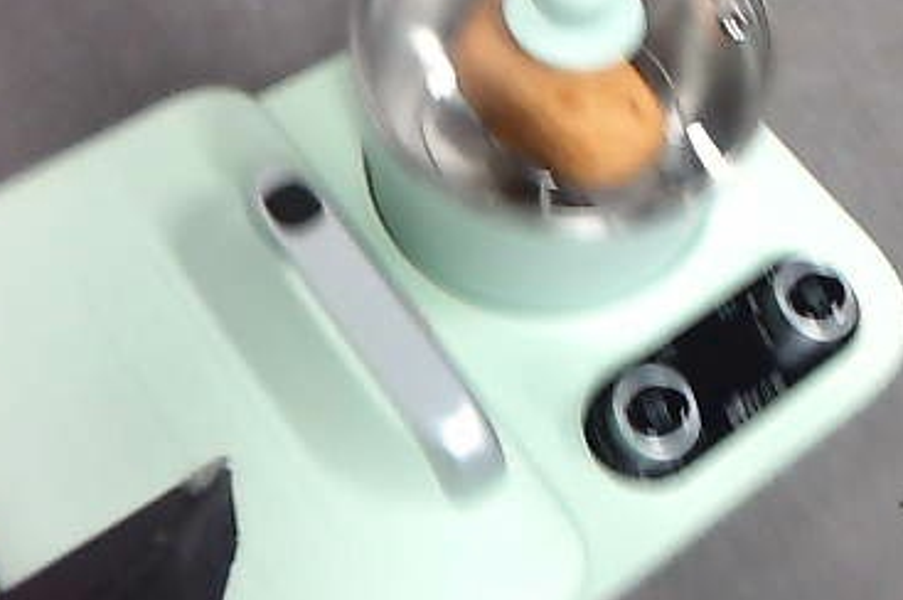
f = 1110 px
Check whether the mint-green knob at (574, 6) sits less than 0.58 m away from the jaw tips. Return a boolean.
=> true
